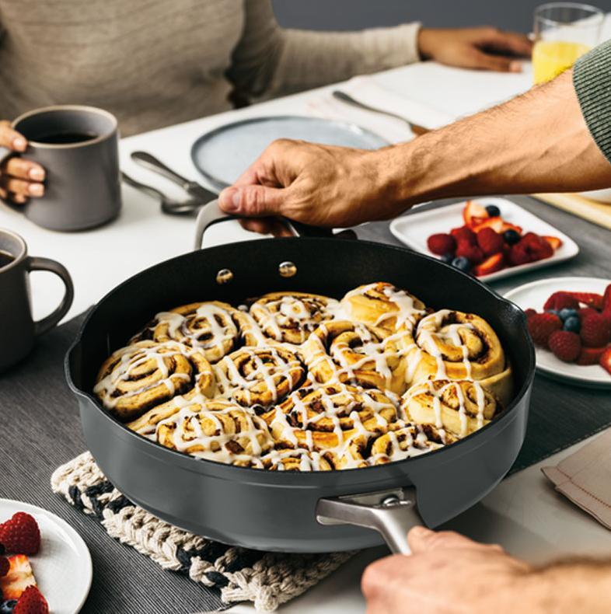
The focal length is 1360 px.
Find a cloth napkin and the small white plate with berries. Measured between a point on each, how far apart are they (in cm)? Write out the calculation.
Cloth napkin: pixel (377, 101), depth ≈ 143.3 cm
Small white plate with berries: pixel (485, 238), depth ≈ 113.3 cm
Difference across the image ≈ 17.6 cm
Depth difference = 143.3 - 113.3 = 30.0 cm
Straight-line distance = √(difference across the image² + depth difference²) = √(17.6² + 30.0²) = 34.8 cm
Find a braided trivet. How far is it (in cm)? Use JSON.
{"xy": [191, 548], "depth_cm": 86.6}
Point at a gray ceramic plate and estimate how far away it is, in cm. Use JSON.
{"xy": [260, 134], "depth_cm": 134.1}
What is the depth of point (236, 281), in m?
0.997
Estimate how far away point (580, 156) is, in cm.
103.3
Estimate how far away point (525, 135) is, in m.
1.052
